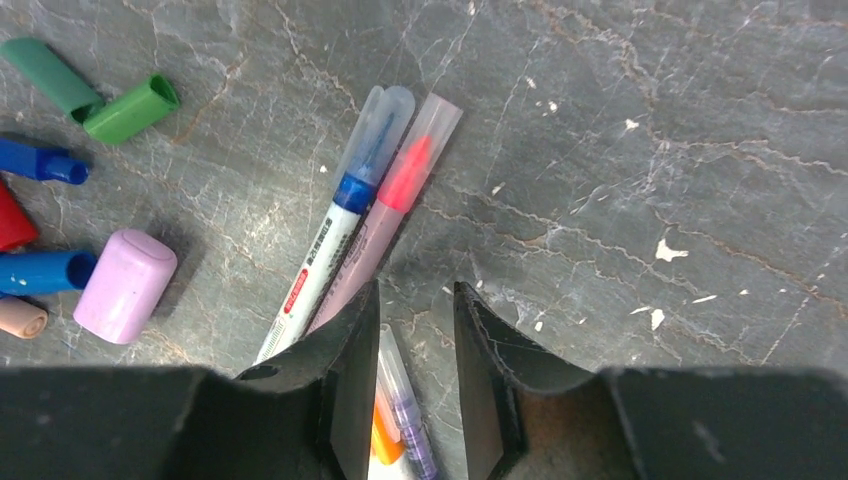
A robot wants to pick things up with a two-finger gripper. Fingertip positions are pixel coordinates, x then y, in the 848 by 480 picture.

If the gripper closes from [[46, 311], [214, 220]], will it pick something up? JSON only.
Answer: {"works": false, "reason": "blocked"}

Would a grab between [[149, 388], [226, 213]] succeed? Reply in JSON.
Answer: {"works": false, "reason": "slips"}

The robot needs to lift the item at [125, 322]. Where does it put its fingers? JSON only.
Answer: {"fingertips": [[120, 362], [170, 186]]}

